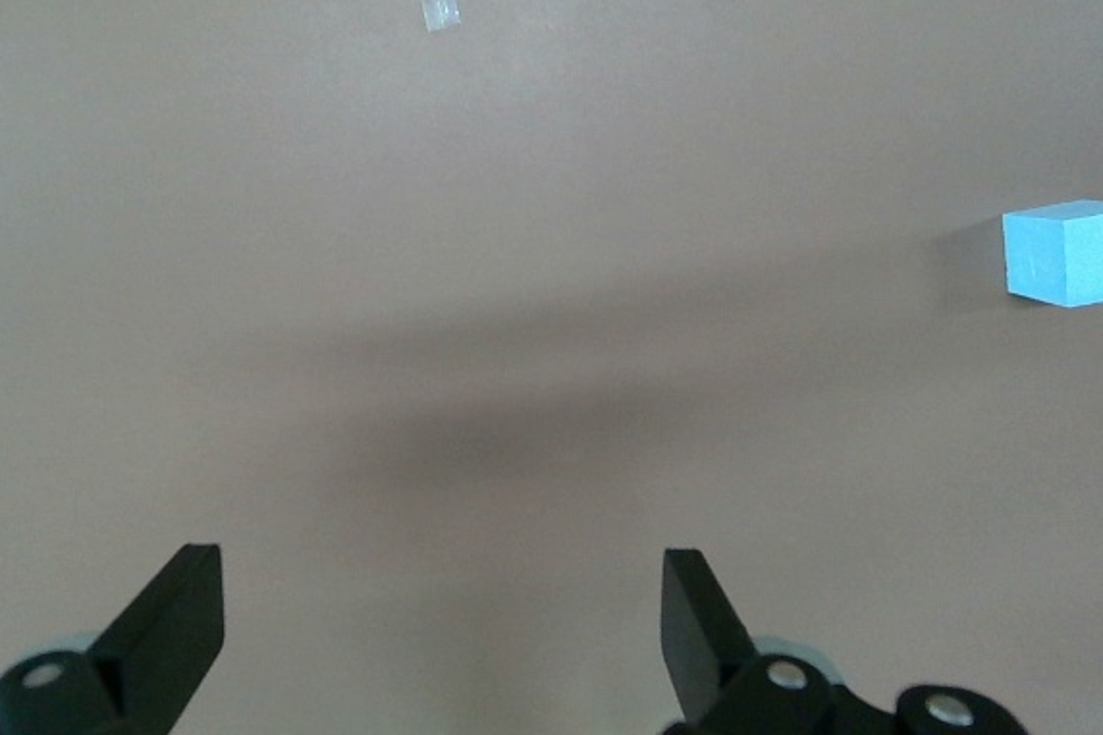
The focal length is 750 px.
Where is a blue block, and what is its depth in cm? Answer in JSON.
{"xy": [1051, 253], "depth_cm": 51.2}
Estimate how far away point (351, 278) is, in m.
0.56
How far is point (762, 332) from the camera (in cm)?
56.4
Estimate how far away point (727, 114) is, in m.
0.53
